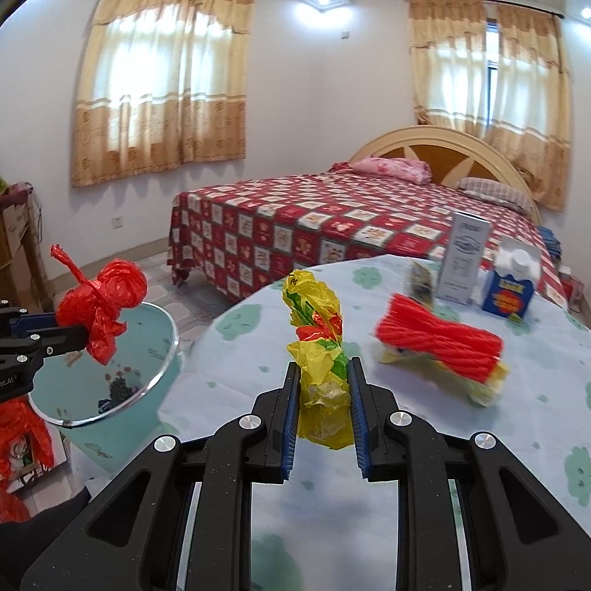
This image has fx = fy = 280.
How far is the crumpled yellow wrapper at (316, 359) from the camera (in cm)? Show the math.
True size ≈ 2.1 cm
Opposite edges: (295, 362), (345, 356)
Size in pixels = √((345 - 295)² + (362 - 356)²) = 50 px
Depth = focal length × true size / size in pixels = 280 × 2.1 / 50 = 11.8 cm
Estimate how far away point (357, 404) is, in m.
0.085
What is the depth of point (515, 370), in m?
0.257
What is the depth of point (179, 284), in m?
1.599
